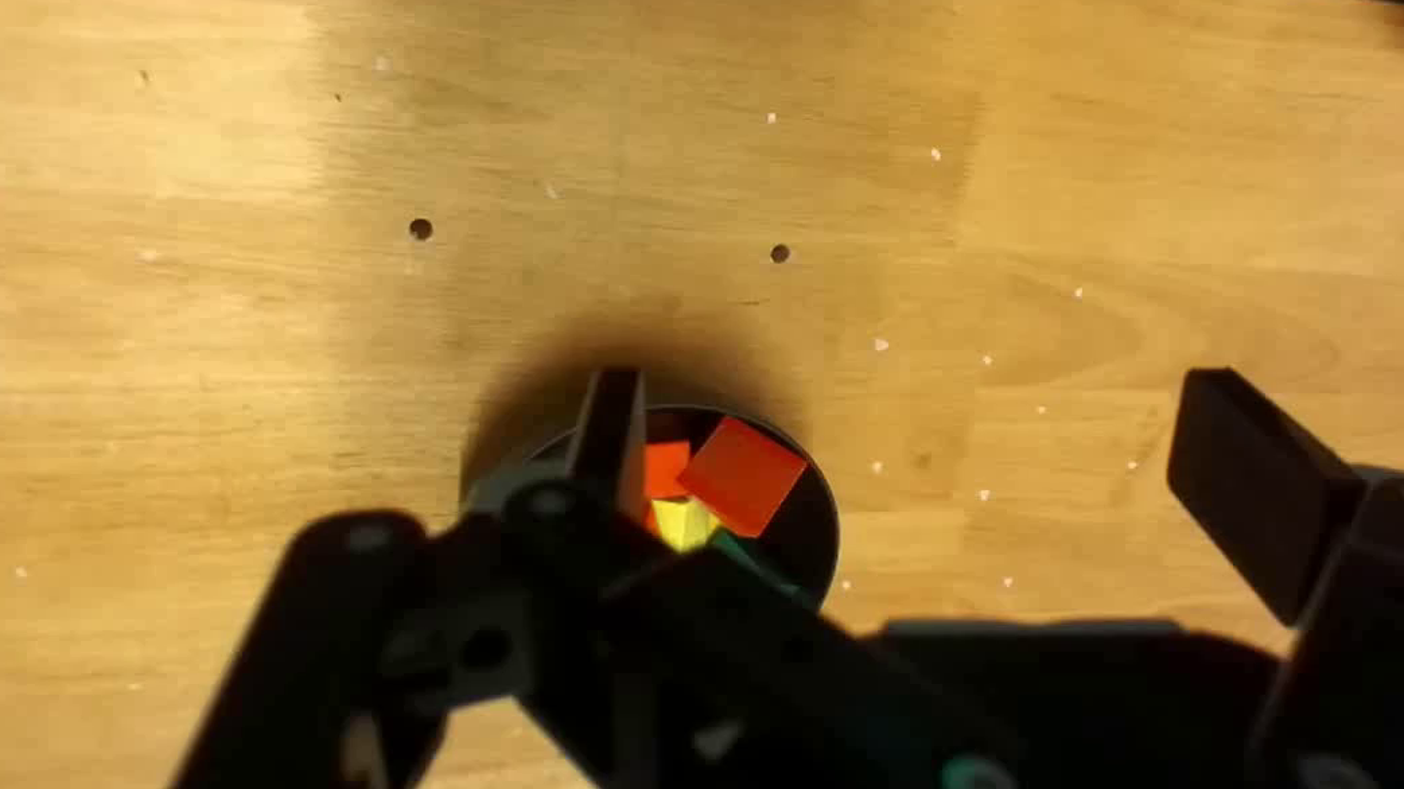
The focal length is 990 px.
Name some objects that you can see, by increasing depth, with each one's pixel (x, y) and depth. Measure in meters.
1. orange block: [742, 475], 0.440 m
2. black bowl: [800, 543], 0.495 m

